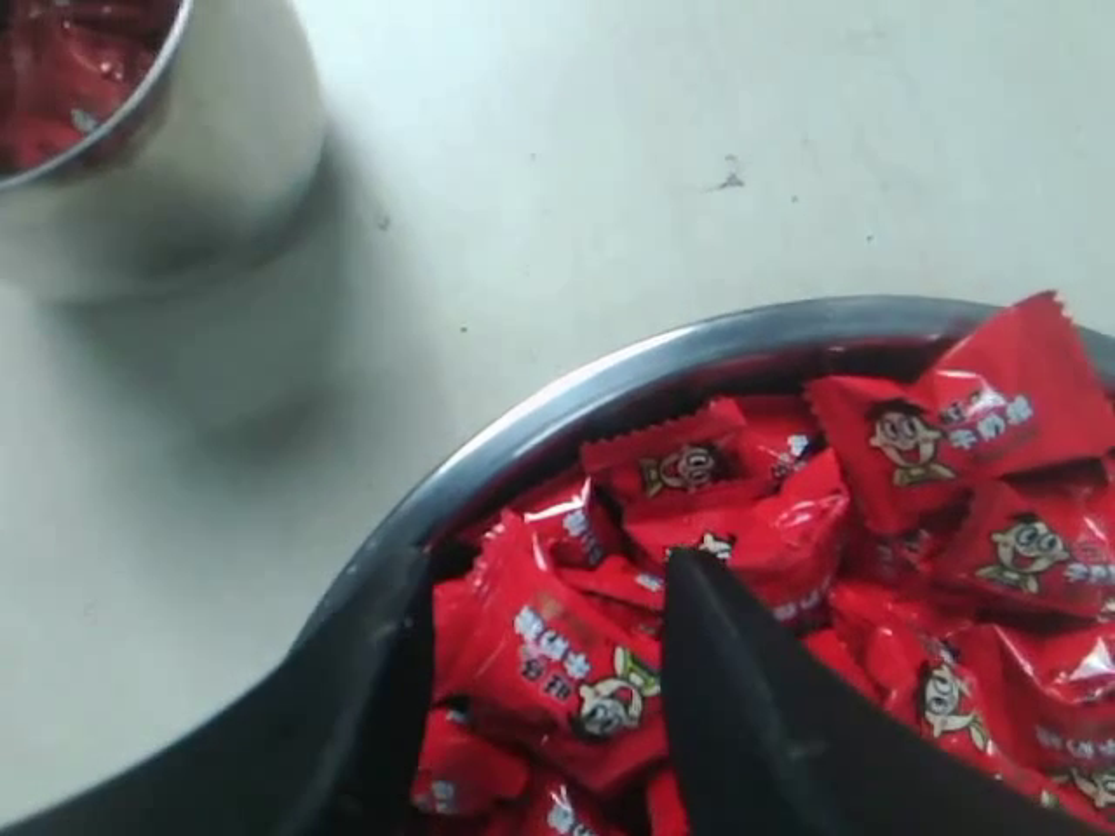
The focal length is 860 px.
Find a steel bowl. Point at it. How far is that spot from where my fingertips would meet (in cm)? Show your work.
Where the fingertips would meet: pixel (551, 608), depth: about 12.0 cm
Steel bowl: pixel (192, 178), depth: about 13.3 cm
Forward = object depth - fingertip depth = 13.3 - 12.0 = 1.3 cm
Right of the fingertips: about -5.5 cm
Down from the fingertips: about -6.3 cm
Distance = sqrt(forward^2 + right^2 + down^2) = sqrt(1.3^2 + (-5.5)^2 + (-6.3)^2) = 8.5 cm
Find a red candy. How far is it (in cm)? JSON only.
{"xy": [1013, 401], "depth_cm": 14.3}
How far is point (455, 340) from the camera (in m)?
0.19
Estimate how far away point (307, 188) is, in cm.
19.0
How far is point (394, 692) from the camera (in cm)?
9.3
